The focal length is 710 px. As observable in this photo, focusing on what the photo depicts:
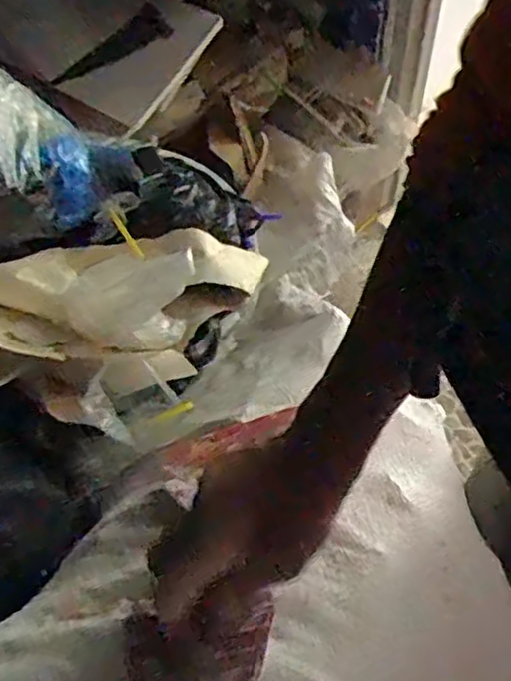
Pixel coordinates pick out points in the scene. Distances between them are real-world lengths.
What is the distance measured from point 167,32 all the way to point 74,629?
85.5 cm

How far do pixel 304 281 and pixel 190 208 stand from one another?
19.09 inches

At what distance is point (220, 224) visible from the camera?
817 mm

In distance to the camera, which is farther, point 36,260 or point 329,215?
point 329,215

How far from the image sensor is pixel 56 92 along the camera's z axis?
3.284 feet

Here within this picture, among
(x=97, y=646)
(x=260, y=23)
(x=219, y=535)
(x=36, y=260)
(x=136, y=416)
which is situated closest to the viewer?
(x=219, y=535)

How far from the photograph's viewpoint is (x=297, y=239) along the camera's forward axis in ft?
4.04

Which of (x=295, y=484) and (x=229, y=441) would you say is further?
(x=229, y=441)

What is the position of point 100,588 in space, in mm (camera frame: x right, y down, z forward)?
(-110, 176, 510)

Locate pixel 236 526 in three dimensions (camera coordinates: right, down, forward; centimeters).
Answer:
(-1.1, 11.0, 41.9)

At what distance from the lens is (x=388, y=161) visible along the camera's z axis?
1448mm

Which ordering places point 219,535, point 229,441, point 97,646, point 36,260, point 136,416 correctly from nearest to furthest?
point 219,535 < point 97,646 < point 229,441 < point 136,416 < point 36,260

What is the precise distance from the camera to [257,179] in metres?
1.22

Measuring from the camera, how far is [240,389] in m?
0.65

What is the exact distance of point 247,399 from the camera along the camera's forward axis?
0.62m

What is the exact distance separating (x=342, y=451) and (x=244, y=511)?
0.07m

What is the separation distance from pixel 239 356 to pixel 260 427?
144 mm

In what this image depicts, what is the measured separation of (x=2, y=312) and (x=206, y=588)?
1.447 feet

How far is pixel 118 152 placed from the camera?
2.682 feet

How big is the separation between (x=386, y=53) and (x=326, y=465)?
1041mm

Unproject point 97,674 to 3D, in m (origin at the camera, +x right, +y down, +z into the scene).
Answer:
(-0.099, 0.209, 0.451)

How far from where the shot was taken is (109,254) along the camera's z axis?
0.78 m

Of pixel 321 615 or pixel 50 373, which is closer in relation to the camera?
pixel 321 615
